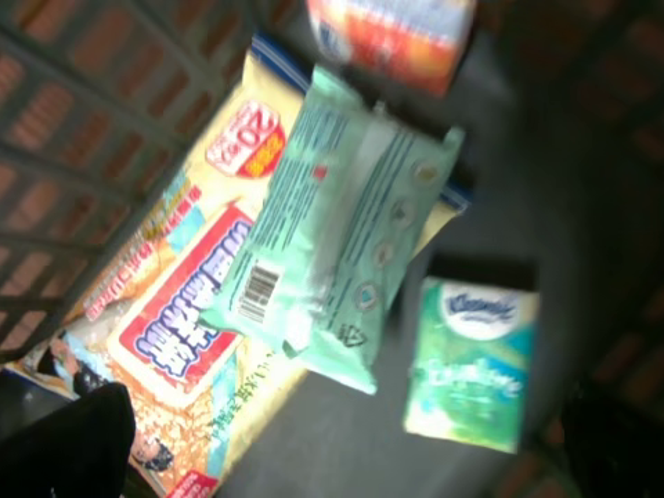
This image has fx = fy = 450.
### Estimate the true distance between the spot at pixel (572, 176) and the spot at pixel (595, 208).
about 2.0 cm

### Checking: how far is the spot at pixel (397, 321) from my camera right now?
about 23.9 cm

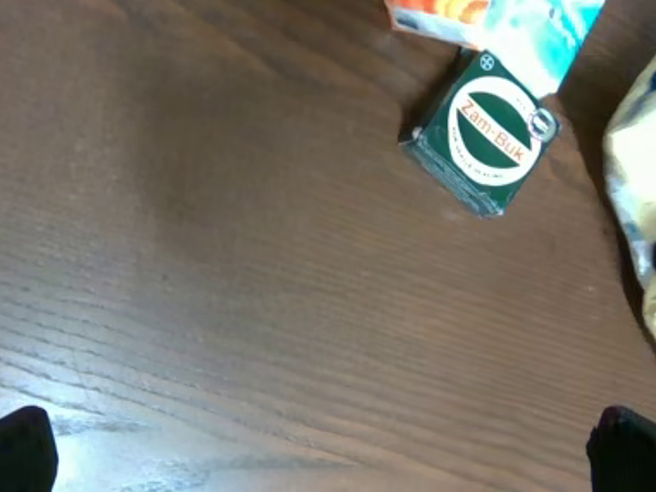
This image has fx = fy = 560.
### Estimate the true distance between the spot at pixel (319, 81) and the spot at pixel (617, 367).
about 24.7 cm

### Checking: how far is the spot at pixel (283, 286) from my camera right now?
about 28.2 cm

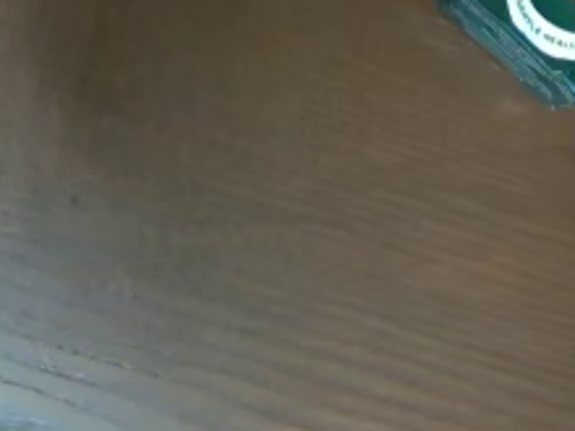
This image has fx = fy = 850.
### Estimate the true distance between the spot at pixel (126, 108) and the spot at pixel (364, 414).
about 13.2 cm

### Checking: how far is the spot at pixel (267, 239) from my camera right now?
about 28.5 cm

